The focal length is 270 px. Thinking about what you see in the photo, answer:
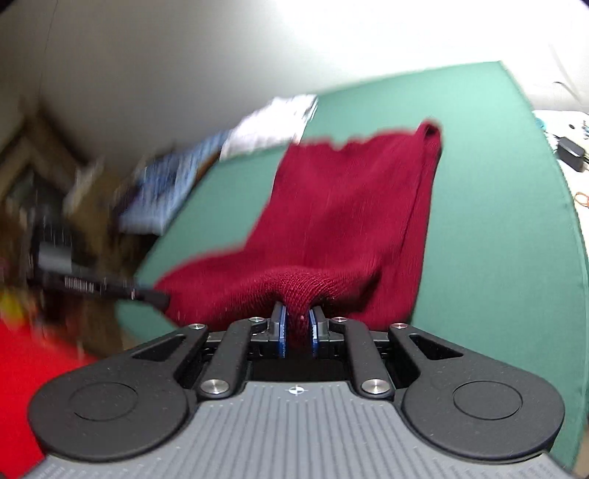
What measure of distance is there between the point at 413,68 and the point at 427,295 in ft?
1.961

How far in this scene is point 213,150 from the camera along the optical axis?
775 mm

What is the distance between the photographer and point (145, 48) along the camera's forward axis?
654mm

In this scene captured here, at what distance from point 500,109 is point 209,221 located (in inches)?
21.67

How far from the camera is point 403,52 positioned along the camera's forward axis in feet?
1.690

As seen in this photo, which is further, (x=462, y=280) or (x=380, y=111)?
(x=380, y=111)

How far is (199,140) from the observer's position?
1.001 meters

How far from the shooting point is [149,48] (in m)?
0.656

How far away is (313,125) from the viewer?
1.836 ft

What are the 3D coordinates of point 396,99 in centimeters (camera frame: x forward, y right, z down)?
(46.8, 19.5, -27.9)

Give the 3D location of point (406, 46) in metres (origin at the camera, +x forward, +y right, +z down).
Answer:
(0.502, 0.260, -0.465)

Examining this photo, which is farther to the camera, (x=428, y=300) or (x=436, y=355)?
(x=428, y=300)

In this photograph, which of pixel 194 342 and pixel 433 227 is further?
pixel 433 227

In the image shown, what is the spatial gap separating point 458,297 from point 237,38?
79.7cm

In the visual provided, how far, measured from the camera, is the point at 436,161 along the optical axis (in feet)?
1.019

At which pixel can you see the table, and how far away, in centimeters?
[496,220], 22.2 centimeters

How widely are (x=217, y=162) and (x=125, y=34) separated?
639mm

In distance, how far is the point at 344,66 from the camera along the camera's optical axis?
606 mm
